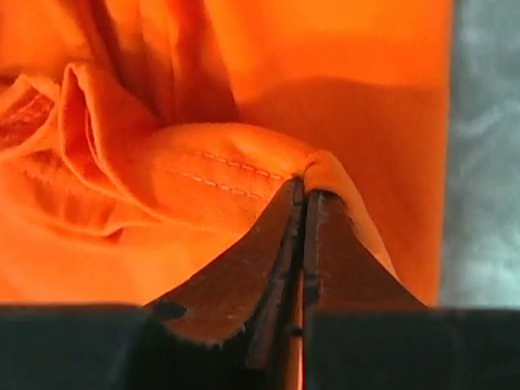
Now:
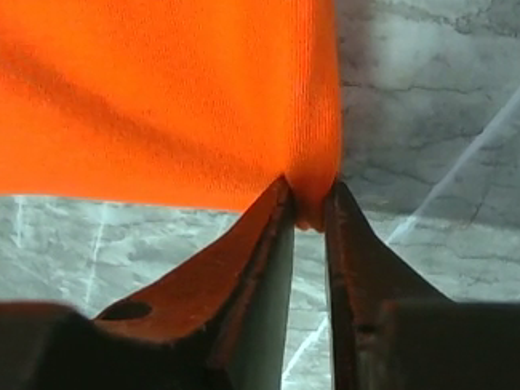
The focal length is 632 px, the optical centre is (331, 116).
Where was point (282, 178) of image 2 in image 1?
moved
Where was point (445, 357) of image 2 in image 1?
on the gripper
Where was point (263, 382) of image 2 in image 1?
on the gripper
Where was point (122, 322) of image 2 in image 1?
on the gripper
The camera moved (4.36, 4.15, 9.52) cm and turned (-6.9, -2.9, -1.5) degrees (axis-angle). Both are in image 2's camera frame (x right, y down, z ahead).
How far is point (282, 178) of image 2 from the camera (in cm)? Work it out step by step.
Match in image 1: it moved, so can't triangulate
Depth ~ 14.2 cm
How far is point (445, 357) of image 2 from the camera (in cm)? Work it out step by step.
Match in image 1: it moves with the camera, so can't triangulate
Depth ~ 3.2 cm
